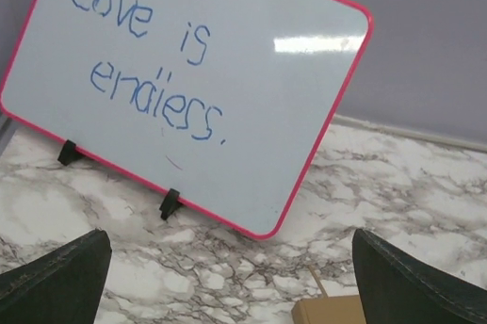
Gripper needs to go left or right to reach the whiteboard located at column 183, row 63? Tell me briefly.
Should be left.
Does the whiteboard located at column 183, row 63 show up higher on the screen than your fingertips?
Yes.
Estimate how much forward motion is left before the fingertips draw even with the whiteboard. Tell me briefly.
Something like 35.9 centimeters.
